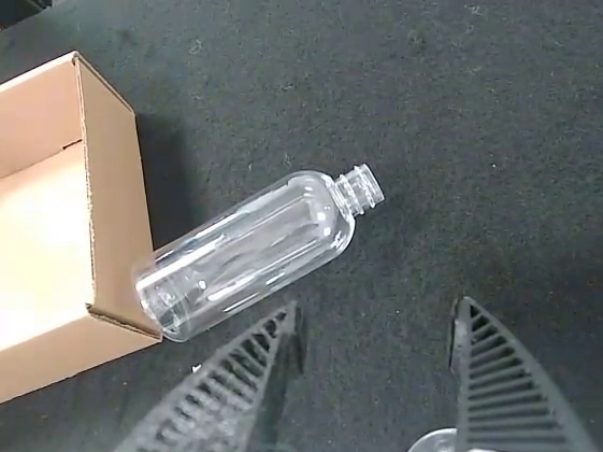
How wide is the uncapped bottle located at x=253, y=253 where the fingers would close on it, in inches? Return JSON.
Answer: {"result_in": 1.6}
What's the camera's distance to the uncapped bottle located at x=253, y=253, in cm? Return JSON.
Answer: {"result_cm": 20.3}
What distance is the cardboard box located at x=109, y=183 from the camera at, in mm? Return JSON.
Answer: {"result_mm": 232}
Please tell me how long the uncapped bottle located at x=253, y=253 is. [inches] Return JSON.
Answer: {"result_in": 4.3}
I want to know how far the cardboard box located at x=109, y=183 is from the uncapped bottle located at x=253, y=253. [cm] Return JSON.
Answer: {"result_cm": 8.5}
